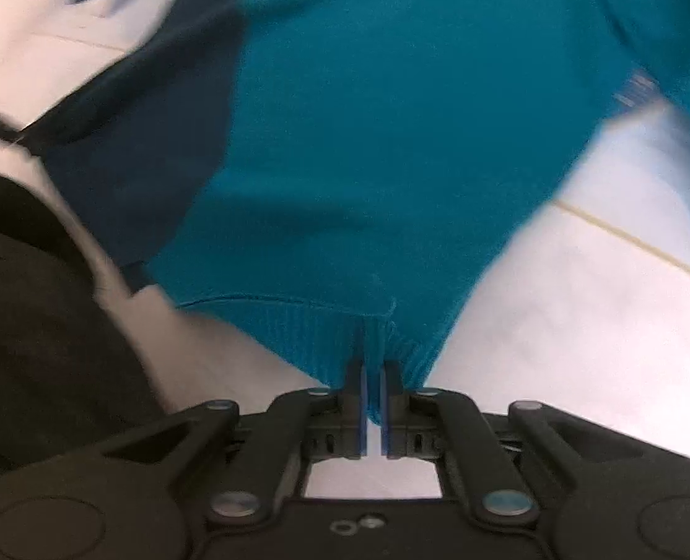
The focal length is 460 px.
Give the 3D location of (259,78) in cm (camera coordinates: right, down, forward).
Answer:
(-6.4, -14.7, 31.2)

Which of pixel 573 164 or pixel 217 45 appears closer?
pixel 573 164

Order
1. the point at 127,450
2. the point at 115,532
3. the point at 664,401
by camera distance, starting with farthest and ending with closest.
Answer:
1. the point at 664,401
2. the point at 127,450
3. the point at 115,532

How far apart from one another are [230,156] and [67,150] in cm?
20.5

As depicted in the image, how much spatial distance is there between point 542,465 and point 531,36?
0.871 ft

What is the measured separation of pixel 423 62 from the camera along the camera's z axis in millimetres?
261

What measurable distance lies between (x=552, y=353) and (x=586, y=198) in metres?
0.08

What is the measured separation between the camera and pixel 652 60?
0.21 metres

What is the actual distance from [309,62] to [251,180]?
98mm

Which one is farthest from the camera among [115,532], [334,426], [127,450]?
[334,426]

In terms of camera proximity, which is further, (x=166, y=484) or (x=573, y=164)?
(x=573, y=164)

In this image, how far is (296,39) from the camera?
31.2cm

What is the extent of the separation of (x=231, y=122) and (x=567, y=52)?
22.8 cm

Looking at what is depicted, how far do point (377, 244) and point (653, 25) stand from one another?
0.23m

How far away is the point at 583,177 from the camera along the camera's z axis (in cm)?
21.6

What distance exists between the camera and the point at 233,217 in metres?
0.27

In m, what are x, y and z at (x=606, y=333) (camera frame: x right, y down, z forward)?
(0.121, 0.026, 0.189)

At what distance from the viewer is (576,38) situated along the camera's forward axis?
232 mm

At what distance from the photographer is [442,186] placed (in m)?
0.23

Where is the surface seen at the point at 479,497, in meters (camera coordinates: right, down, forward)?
(0.019, 0.032, 0.060)

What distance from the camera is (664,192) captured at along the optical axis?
19.7 cm

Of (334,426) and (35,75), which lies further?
(35,75)

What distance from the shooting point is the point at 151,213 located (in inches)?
12.00
